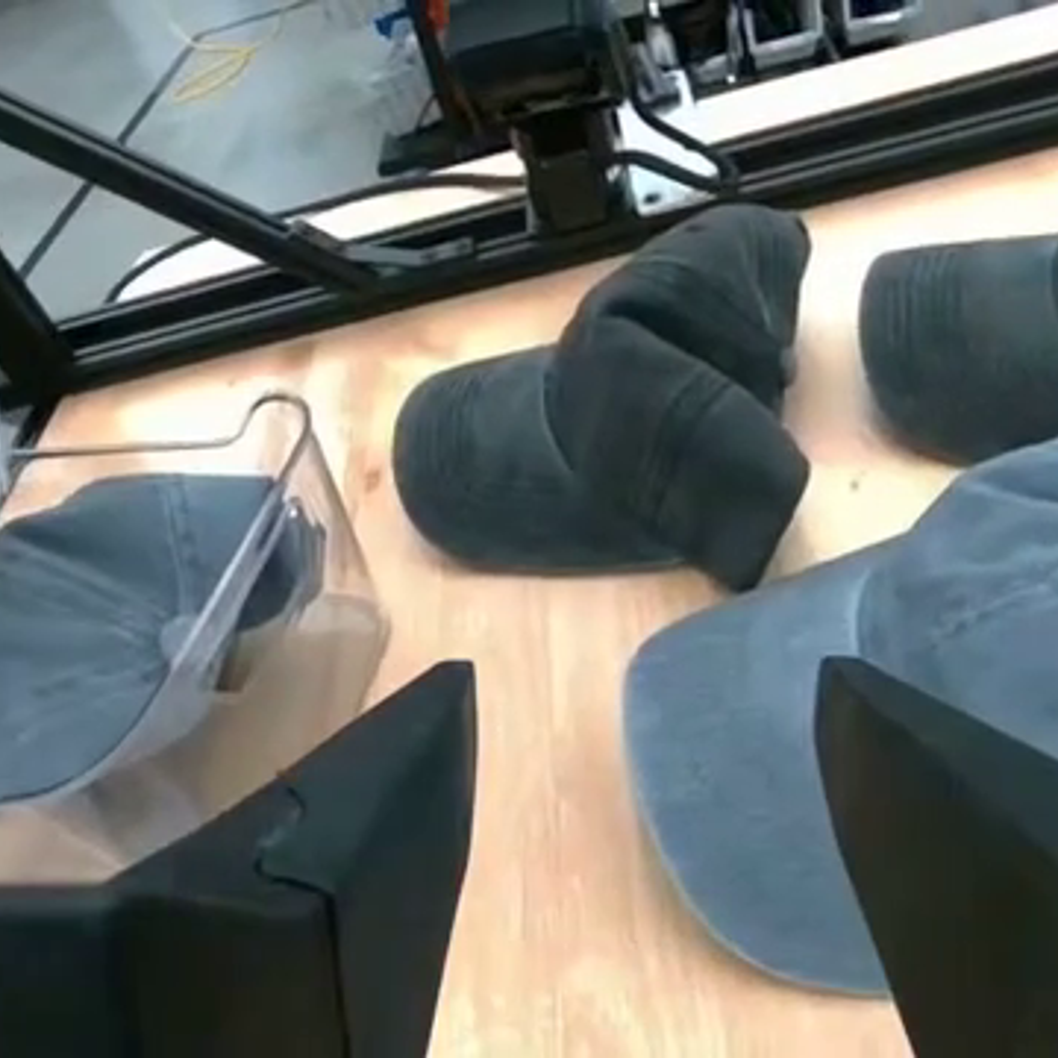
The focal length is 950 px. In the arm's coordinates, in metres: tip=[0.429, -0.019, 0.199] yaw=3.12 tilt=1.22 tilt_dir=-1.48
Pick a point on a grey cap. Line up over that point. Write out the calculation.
Grey cap: pixel (10, 692)
Where the gripper would land: below the image
Offset right in the image ≈ -0.204 m
Offset up in the image ≈ 0.110 m
Image right, in the arm's axes = (cos(yaw), sin(yaw)) = (cos(3.12), sin(3.12)) = (-1.000, 0.022)
Image up, in the arm's axes = (-sin(yaw), cos(yaw)) = (-0.022, -1.000)
Move = offset right * image right + offset up * image up = -0.204 * (-1.000, 0.022) + 0.110 * (-0.022, -1.000) = (0.202, -0.114) m
New position = tip + move = (0.429, -0.019) + (0.202, -0.114) = (0.631, -0.133) m
Length of the move = sqrt(0.202^2 + (-0.114)^2) = 0.232 m
Lined up to begin with (within 0.02 m)? 0.232 >= 0.02, so no
